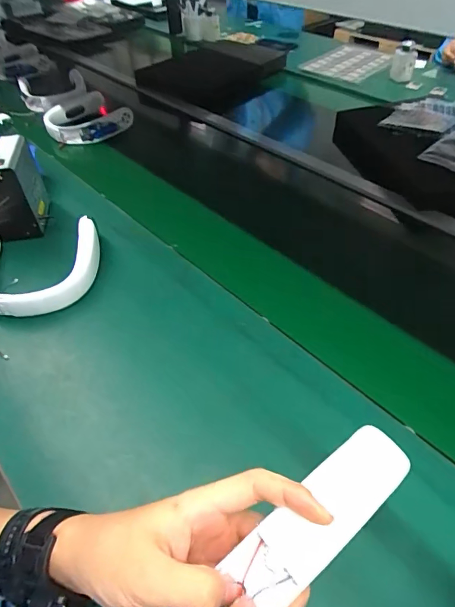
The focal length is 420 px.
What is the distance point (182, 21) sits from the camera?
1703mm

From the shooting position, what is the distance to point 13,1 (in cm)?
181.7

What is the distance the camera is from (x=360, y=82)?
53.72 inches

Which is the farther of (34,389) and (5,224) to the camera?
(5,224)

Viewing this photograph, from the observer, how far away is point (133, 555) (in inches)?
10.24

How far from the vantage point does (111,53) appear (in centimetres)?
166.6

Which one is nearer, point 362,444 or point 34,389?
point 362,444

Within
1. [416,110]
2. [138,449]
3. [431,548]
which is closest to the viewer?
[431,548]

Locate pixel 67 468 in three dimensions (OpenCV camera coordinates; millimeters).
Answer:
(-189, 195, 491)

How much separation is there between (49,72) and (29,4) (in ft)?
2.724

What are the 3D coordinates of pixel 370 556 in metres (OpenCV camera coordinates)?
(0.145, 0.255, 0.419)

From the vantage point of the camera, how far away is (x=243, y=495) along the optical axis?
265 millimetres

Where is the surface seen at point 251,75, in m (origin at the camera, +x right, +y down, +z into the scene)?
(0.084, -0.798, 1.454)

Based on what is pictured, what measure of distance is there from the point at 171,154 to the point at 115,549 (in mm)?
1855

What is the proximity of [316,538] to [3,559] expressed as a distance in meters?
0.234

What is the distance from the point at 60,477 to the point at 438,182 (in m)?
0.895

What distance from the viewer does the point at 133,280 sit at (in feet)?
2.390

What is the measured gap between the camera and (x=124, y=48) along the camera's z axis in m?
1.662

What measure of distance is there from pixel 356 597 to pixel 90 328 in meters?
0.488

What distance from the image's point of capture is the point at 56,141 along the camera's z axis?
1.109 meters

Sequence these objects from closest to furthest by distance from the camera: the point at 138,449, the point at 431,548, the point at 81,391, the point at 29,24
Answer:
the point at 431,548
the point at 138,449
the point at 81,391
the point at 29,24

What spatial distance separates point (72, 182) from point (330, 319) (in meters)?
0.611

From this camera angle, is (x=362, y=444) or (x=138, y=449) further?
(x=138, y=449)
